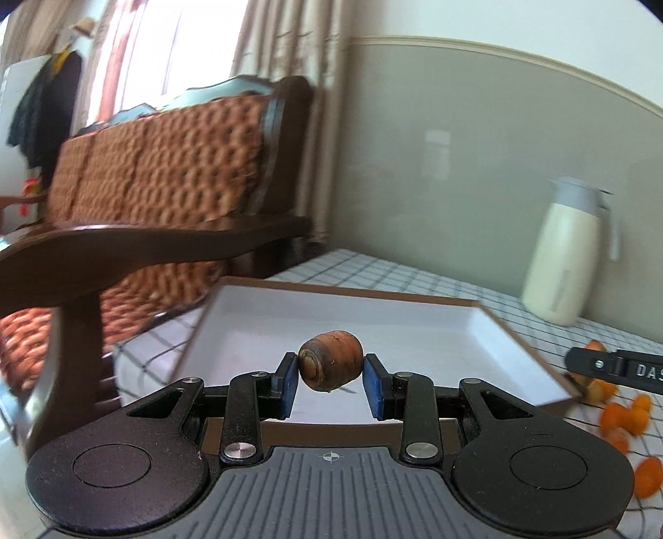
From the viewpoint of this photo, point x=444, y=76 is 55 cm away.
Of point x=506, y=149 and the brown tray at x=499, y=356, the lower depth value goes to the brown tray at x=499, y=356.
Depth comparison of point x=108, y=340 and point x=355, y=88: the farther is point x=355, y=88.
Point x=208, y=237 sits 41 cm from the camera.
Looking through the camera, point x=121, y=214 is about 76 cm away.
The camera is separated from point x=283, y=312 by 36 cm.
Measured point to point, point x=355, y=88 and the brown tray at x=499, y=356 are 67 cm apart.
